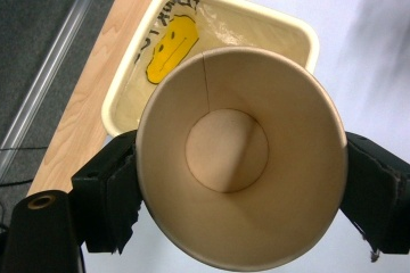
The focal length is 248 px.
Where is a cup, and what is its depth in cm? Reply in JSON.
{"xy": [242, 171], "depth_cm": 15.7}
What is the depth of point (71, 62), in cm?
115.7
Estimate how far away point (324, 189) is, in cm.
9.0
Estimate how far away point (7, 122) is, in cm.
114.3
